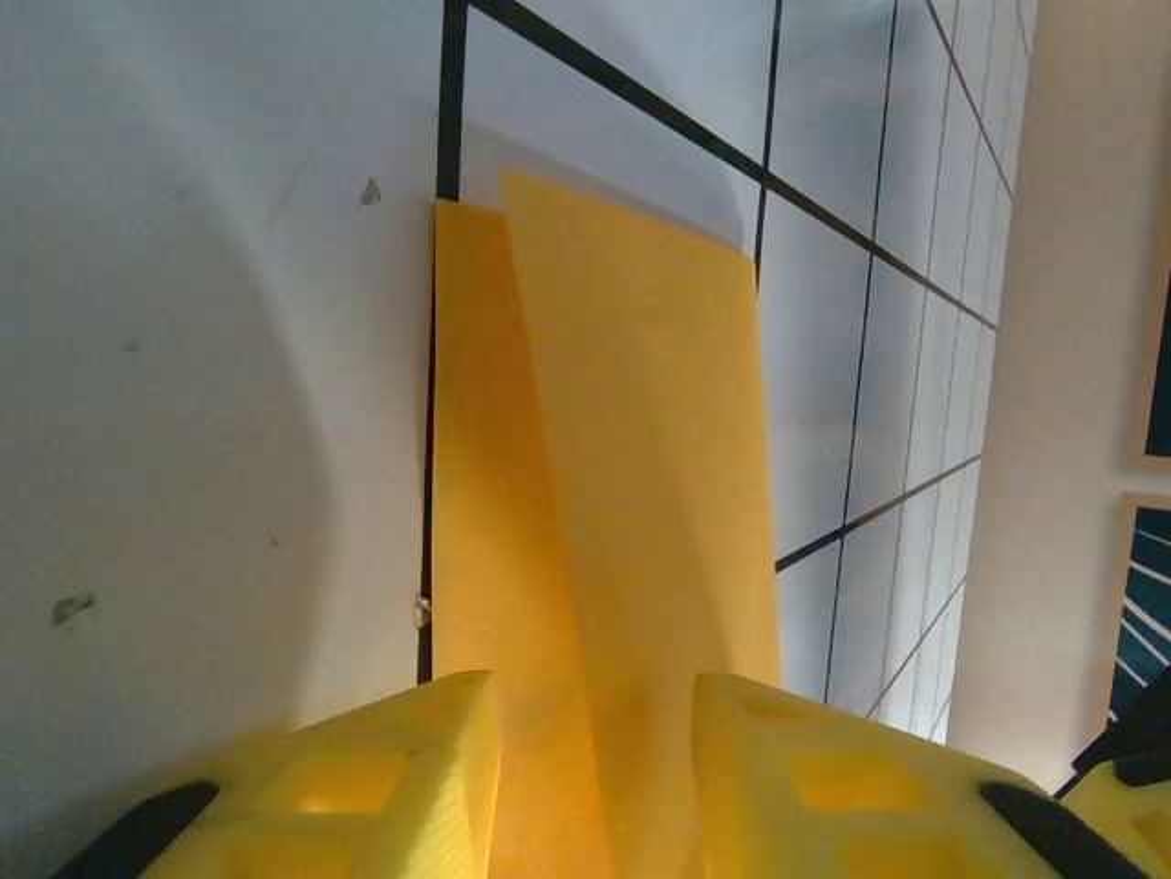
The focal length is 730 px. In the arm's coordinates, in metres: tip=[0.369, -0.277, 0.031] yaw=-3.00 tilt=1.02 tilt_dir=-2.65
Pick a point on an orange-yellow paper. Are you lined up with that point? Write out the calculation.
Orange-yellow paper: pixel (604, 530)
Where the gripper would land if lowered vertically: (486, 670)
Gap right in the image ≈ 0.023 m
Gap up in the image ≈ 0.016 m
Image right, in the arm's axes = (cos(yaw), sin(yaw)) = (cos(-3.00), sin(-3.00)) = (-0.990, -0.141)
Image up, in the arm's axes = (-sin(yaw), cos(yaw)) = (0.141, -0.990)
Move = gap right × image right + gap up × image up = 0.023 × (-0.990, -0.141) + 0.016 × (0.141, -0.990) = (-0.021, -0.019) m
Target = tip + move = (0.369, -0.277) + (-0.021, -0.019) = (0.348, -0.296) m
Length of the move = √((-0.021)² + (-0.019)²) = 0.028 m
Lined up (within 0.02 m)? 0.028 ≥ 0.02, so no
